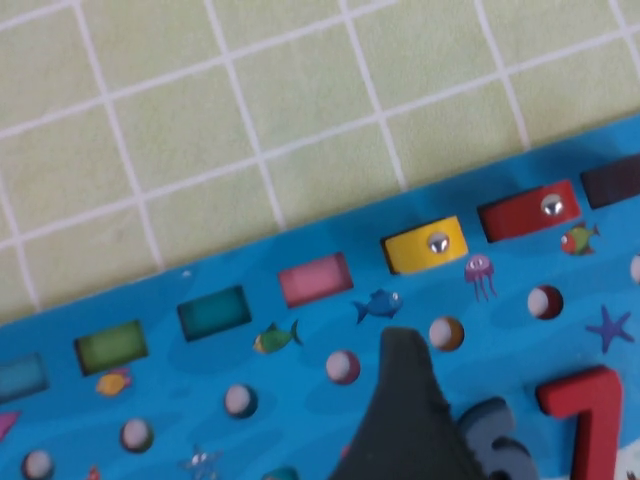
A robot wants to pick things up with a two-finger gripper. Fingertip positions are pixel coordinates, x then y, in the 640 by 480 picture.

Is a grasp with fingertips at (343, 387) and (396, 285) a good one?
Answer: No

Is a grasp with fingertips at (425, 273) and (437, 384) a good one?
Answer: No

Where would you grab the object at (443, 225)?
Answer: [[403, 205], [438, 301]]

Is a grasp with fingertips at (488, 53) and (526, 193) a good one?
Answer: No

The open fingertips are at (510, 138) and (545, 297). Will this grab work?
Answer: Yes

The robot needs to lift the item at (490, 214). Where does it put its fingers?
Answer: [[510, 165], [531, 272]]

